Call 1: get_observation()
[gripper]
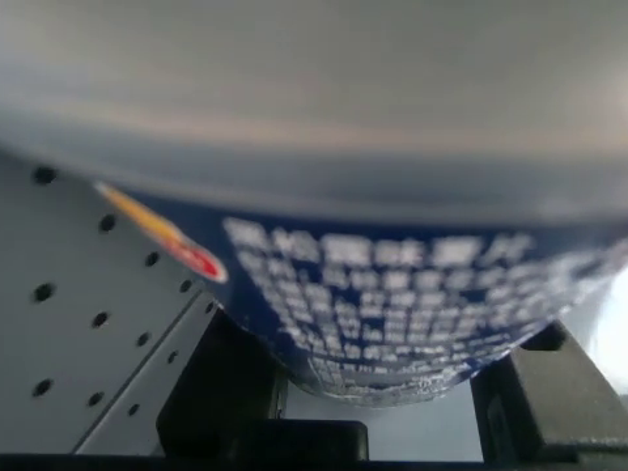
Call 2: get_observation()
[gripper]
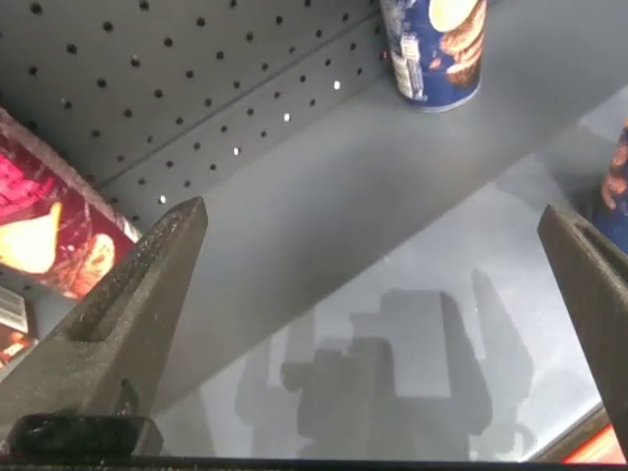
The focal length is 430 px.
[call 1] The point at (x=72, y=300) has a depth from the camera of 12.9 centimeters.
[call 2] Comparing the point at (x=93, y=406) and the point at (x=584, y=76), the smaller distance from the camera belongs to the point at (x=93, y=406).
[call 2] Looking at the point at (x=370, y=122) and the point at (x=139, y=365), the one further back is the point at (x=370, y=122).
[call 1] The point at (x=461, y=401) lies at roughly 19.9 centimeters from the camera.
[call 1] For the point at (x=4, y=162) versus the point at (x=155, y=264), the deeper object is the point at (x=155, y=264).
